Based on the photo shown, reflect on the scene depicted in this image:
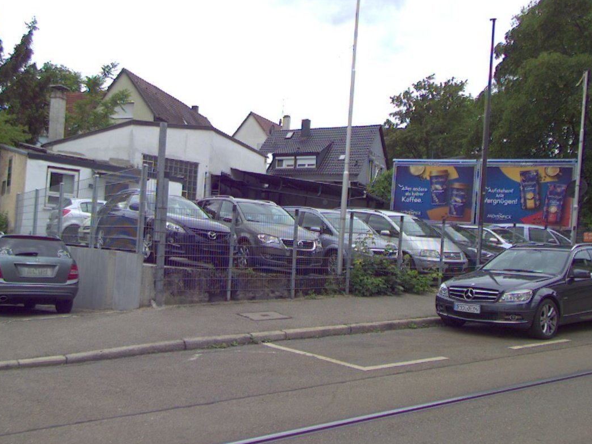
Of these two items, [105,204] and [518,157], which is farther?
[518,157]

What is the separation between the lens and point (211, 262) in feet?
34.8

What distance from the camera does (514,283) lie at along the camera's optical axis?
9.38 m

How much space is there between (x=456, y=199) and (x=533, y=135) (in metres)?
4.31

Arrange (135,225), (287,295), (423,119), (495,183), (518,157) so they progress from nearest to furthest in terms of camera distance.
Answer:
(135,225) → (287,295) → (495,183) → (518,157) → (423,119)

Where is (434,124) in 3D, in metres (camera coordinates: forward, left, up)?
(55.34, -12.70, 8.75)

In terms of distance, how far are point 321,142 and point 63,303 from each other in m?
36.6

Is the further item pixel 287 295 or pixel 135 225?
pixel 287 295

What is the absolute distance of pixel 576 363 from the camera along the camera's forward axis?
723 cm

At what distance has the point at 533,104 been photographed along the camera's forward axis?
28663 millimetres

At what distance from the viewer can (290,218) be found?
11292 millimetres

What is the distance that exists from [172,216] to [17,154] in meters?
11.3

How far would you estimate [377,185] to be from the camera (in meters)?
29.3

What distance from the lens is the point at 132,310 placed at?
8.78m

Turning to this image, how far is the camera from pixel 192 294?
9.91 meters

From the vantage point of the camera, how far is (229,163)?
2722 cm

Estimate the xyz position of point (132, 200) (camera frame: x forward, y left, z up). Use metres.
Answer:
(9.55, 2.87, 0.37)

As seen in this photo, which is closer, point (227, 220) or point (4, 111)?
point (227, 220)

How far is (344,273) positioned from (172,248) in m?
4.12

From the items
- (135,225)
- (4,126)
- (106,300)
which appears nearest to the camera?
(135,225)

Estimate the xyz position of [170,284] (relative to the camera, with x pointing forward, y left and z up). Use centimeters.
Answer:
(968, 222, -106)

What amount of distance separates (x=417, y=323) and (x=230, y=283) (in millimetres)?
3392

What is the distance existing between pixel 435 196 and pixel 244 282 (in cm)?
1934
